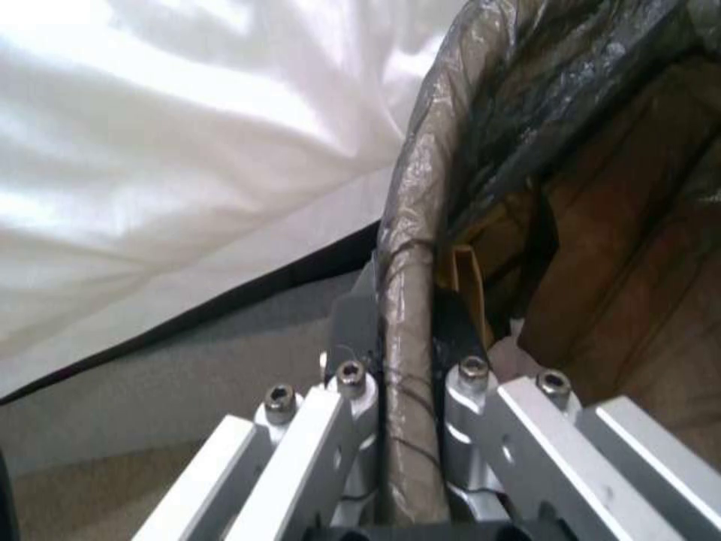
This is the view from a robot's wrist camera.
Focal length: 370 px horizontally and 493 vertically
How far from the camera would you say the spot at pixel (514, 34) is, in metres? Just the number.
0.120

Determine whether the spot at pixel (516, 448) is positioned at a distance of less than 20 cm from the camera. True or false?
True.

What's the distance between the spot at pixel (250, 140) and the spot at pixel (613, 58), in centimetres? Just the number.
22.9

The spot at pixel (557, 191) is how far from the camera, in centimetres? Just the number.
20.0

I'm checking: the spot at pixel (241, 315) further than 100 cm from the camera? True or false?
False.

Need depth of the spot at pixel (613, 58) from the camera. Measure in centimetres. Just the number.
13.8

